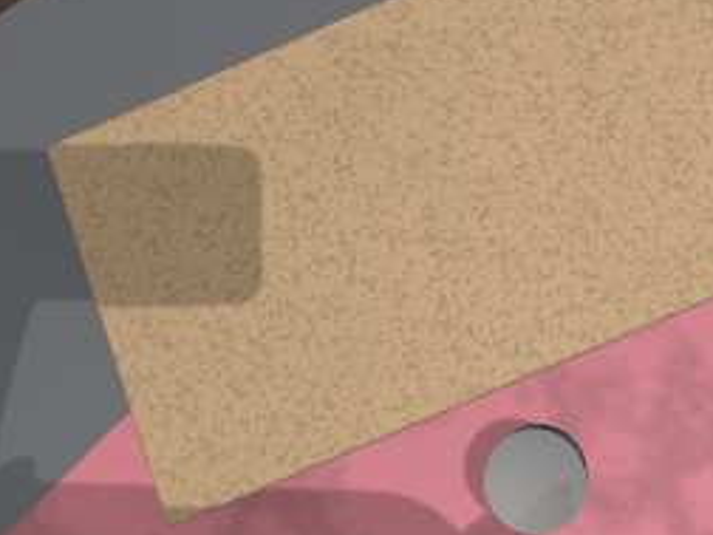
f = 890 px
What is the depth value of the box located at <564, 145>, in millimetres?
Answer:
207
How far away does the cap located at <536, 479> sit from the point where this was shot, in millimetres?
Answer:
207
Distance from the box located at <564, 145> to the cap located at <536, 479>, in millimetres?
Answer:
79
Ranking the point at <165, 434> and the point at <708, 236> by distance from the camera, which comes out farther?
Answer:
point at <165, 434>
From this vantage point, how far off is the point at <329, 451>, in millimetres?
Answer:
214
